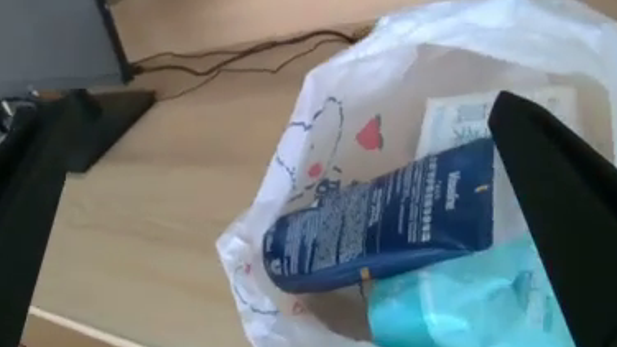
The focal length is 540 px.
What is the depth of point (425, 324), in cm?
27.7
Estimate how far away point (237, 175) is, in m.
0.61
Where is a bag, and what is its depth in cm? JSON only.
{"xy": [501, 43], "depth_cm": 33.9}
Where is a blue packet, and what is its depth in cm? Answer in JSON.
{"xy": [405, 219], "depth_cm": 30.3}
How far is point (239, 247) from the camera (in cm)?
33.9
